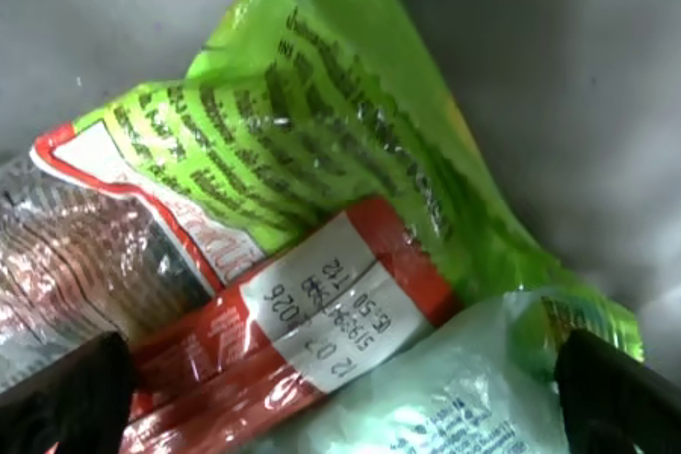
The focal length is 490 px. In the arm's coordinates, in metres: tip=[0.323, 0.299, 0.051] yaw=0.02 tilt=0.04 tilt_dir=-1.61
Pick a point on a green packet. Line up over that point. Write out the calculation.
Green packet: at (318, 153)
Going straight down, the gripper lands at: (343, 356)
Gap right in the picture ~ -0.003 m
Gap up in the picture ~ 0.043 m
Picture right, in the arm's axes = (cos(yaw), sin(yaw)) = (cos(0.02), sin(0.02)) = (1.000, 0.020)
Picture up, in the arm's axes = (-sin(yaw), cos(yaw)) = (-0.020, 1.000)
Move = gap right * picture right + gap up * picture up = -0.003 * (1.000, 0.020) + 0.043 * (-0.020, 1.000) = (-0.004, 0.043) m
Target = tip + move = (0.323, 0.299) + (-0.004, 0.043) = (0.319, 0.342) m
Distance to move = sqrt((-0.004)**2 + 0.043**2) = 0.043 m
Lined up already (within 0.02 m)? 0.043 >= 0.02, so no
